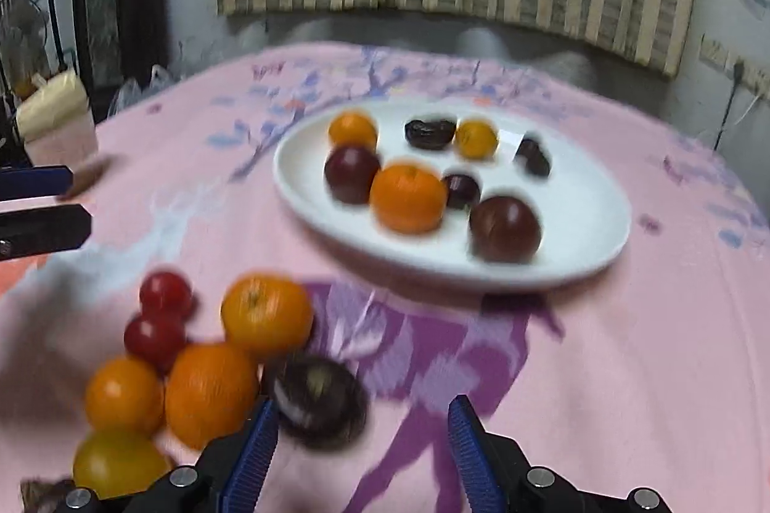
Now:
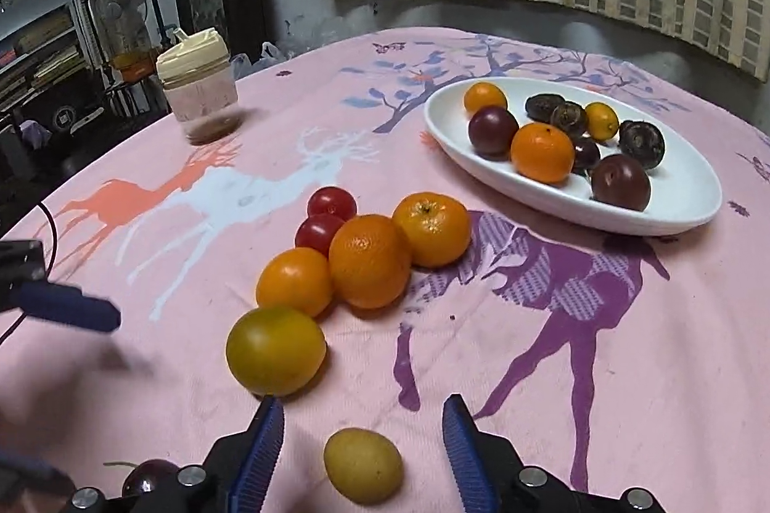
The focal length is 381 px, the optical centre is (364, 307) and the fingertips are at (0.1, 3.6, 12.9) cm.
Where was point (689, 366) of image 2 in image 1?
[589, 446]
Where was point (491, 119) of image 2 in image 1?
[348, 162]
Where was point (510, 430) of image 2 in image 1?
out of view
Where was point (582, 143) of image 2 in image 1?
[458, 179]
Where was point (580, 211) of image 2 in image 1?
[451, 272]
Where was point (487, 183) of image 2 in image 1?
[338, 246]
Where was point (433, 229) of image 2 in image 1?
[263, 319]
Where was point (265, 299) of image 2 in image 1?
[96, 422]
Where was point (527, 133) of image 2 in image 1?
[387, 177]
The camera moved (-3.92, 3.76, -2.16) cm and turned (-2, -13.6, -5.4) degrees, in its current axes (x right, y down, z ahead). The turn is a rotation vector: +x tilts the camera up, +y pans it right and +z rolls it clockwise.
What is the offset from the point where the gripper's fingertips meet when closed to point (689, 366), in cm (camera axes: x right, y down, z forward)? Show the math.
In image 1: (589, 446)
Lens distortion: too large to triangulate
Estimated depth ≈ 13.4 cm
Right of the camera ≈ 16.0 cm
Down from the camera ≈ 2.9 cm
Offset = (right, down, depth) − fingertips = (16.0, 2.9, 13.4) − (0.1, 3.6, 12.9) = (15.9, -0.7, 0.5) cm
Would the fingertips close on that exact spot? no
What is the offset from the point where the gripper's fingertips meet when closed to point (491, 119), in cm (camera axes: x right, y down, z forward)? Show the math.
In image 1: (348, 162)
Lens distortion: too large to triangulate
Estimated depth ≈ 23.8 cm
Right of the camera ≈ 9.1 cm
Down from the camera ≈ -13.5 cm
Offset = (right, down, depth) − fingertips = (9.1, -13.5, 23.8) − (0.1, 3.6, 12.9) = (9.0, -17.1, 10.9) cm
Would the fingertips close on that exact spot? no
